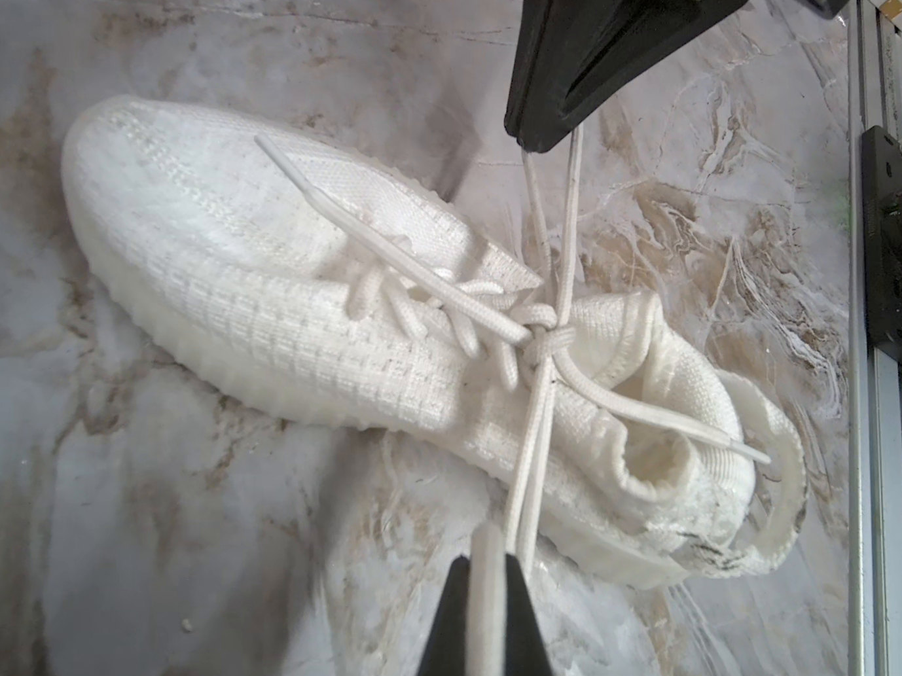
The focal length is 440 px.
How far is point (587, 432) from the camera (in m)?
0.111
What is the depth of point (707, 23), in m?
0.137
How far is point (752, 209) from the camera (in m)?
0.279
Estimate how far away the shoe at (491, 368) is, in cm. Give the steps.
Physical span ≈ 22.1 cm
Edges: (62, 158), (801, 521)
Apparent span = √((801 − 62)² + (521 − 158)²) = 823 px
Distance from the camera = focal length × physical span / apparent span = 440 × 22.1 / 823 = 11.8 cm
